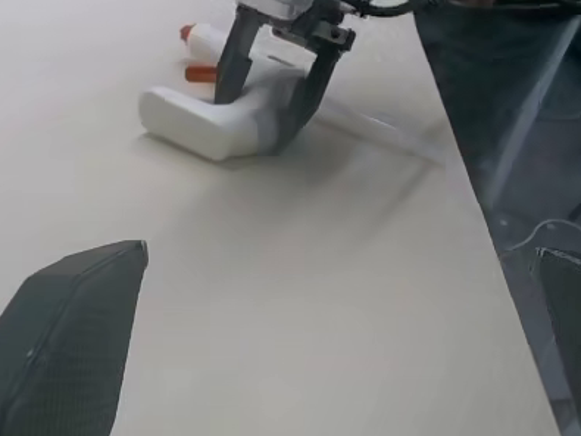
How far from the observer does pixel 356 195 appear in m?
0.362

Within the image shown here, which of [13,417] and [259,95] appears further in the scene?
[259,95]

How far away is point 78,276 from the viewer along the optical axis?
76 mm

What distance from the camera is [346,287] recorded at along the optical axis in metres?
0.298

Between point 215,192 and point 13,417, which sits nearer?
point 13,417

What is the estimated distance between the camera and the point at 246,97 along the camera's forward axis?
37.8cm

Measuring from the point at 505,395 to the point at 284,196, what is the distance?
17.0 centimetres

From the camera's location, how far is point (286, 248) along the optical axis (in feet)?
1.044

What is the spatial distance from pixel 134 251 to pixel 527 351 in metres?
0.233

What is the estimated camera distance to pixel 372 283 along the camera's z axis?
11.91 inches

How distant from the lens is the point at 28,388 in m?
0.061

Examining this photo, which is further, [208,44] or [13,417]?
[208,44]

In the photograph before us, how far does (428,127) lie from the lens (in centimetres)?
43.5

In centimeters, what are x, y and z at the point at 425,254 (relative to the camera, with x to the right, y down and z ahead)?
(7.6, 2.0, 32.5)

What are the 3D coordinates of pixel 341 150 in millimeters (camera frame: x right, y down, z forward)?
(35, -46, 400)

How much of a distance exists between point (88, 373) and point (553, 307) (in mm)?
73

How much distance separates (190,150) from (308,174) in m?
0.080

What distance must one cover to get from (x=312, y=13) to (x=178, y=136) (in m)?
0.114

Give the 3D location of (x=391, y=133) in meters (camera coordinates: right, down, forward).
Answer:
(0.074, -0.062, 0.425)

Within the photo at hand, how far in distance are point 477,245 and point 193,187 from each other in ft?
0.565

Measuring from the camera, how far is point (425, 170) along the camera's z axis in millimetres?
391
